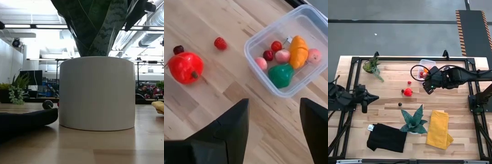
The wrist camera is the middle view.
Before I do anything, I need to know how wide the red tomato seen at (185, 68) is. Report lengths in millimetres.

58

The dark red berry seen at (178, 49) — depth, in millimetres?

334

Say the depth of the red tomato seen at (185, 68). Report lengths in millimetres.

296

